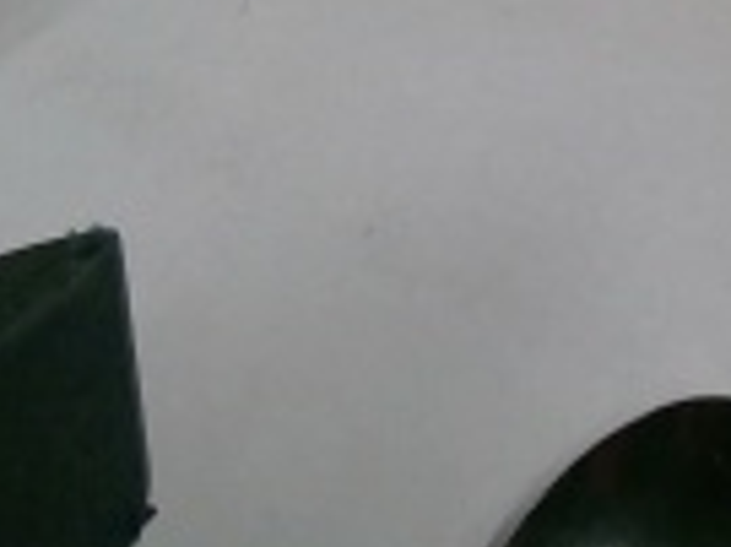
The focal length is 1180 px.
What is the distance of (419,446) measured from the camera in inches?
5.97

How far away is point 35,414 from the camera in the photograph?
0.081 m

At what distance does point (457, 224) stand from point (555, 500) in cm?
5.0

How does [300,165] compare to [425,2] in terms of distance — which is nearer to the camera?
[300,165]

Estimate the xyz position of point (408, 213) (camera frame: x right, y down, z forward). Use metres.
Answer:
(0.007, -0.009, 0.174)

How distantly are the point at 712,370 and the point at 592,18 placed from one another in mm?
71

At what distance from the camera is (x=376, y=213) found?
17.4 centimetres

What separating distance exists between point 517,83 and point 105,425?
0.382 ft

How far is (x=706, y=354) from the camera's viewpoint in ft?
0.515

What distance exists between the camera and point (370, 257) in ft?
0.556

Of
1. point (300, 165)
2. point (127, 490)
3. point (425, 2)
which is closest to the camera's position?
point (127, 490)

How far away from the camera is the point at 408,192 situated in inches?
6.92

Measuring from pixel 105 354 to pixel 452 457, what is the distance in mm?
72

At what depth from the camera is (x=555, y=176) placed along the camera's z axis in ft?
0.580

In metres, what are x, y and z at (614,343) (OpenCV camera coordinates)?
(0.034, 0.010, 0.159)

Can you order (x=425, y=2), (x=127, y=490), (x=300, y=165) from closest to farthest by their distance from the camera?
(x=127, y=490), (x=300, y=165), (x=425, y=2)

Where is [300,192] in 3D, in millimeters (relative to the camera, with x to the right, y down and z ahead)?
(-9, -12, 177)

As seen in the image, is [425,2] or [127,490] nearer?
[127,490]

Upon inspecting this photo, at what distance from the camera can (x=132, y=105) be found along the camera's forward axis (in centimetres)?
18.8

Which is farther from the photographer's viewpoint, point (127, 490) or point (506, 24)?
point (506, 24)

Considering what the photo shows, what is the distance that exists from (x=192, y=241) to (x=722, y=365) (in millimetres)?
76

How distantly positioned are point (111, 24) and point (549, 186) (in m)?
0.076

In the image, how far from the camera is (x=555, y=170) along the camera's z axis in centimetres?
17.8
